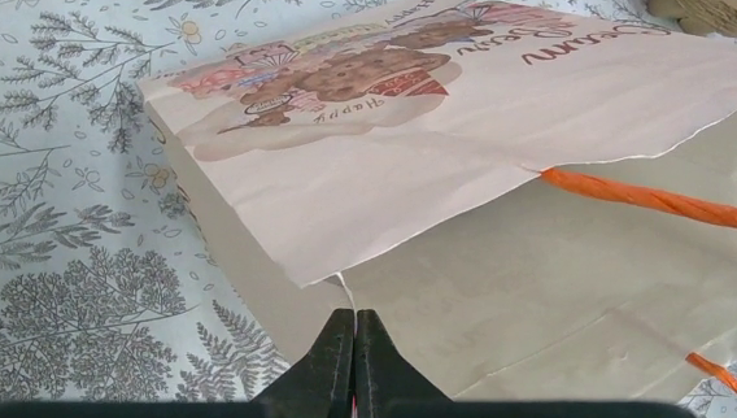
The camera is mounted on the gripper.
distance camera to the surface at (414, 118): 7.2 inches
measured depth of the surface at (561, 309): 10.4 inches
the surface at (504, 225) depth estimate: 12.4 inches
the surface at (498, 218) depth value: 12.5 inches
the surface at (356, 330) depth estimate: 4.9 inches
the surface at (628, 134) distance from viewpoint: 6.3 inches
